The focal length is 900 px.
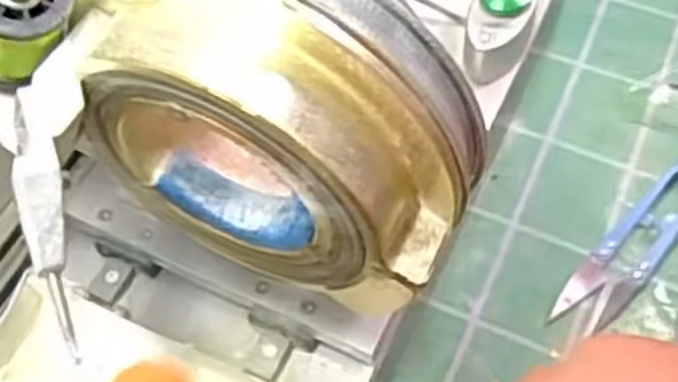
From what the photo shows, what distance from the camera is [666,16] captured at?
1.471 ft

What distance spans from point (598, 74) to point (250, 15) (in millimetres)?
268

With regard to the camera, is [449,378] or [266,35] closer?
[266,35]

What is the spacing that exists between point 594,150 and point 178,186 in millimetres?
225

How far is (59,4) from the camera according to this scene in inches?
8.76

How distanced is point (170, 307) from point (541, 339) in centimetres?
15.0

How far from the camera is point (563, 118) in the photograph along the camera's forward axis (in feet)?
1.383

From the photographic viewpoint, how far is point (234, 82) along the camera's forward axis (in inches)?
8.49

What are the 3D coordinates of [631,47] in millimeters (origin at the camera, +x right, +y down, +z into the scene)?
(146, -72, 441)

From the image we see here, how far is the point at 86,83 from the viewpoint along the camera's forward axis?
228 millimetres

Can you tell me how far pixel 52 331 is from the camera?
1.139 ft

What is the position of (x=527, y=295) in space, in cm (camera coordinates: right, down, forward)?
(7.8, 4.3, 37.8)

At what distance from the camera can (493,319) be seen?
374 millimetres

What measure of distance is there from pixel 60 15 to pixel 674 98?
303 mm

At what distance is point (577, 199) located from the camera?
0.402 metres

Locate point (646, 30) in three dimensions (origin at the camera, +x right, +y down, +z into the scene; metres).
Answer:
(0.155, -0.081, 0.446)

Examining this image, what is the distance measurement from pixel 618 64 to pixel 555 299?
0.428 feet

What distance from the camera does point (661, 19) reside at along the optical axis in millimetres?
448

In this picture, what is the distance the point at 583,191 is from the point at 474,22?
3.56 inches
